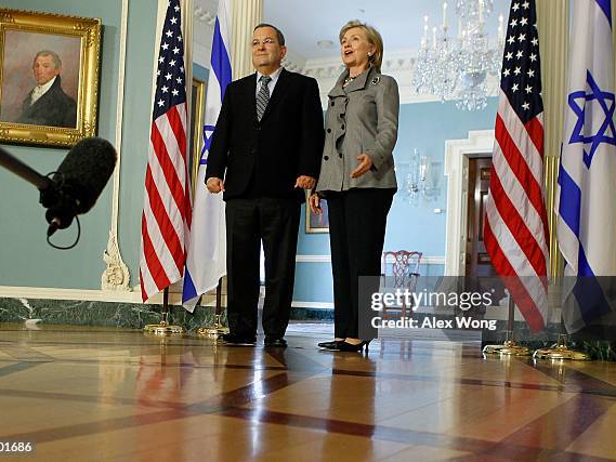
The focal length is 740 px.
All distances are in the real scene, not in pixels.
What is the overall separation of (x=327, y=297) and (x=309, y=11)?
4.30 meters

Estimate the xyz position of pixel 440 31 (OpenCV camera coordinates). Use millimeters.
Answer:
(1800, -2715, 10148)

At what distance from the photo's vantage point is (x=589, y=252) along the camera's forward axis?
3.94 metres

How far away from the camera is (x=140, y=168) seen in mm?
5625

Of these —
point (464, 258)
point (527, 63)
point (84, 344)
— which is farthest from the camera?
point (464, 258)

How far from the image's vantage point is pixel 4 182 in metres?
5.59

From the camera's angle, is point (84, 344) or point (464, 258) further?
point (464, 258)

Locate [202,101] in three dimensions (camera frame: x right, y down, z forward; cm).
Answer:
(-114, -141, 803)

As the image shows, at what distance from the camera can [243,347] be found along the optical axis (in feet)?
11.8

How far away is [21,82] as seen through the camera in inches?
222

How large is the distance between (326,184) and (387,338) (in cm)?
227

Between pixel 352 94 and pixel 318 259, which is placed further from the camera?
pixel 318 259

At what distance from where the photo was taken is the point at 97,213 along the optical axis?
5586 millimetres

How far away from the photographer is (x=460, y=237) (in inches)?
425

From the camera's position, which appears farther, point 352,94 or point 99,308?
point 99,308

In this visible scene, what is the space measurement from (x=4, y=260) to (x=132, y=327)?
111 centimetres

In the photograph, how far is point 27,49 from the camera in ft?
18.6

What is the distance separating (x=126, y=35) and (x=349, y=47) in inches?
106

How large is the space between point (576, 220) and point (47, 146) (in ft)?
12.6

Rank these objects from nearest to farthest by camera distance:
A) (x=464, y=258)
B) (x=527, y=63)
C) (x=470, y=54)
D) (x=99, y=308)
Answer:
(x=527, y=63)
(x=99, y=308)
(x=470, y=54)
(x=464, y=258)

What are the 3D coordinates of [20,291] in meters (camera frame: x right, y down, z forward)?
(-2.15, 0.45, 5.51)

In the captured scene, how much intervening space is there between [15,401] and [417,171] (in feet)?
32.4

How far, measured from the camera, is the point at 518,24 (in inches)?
172
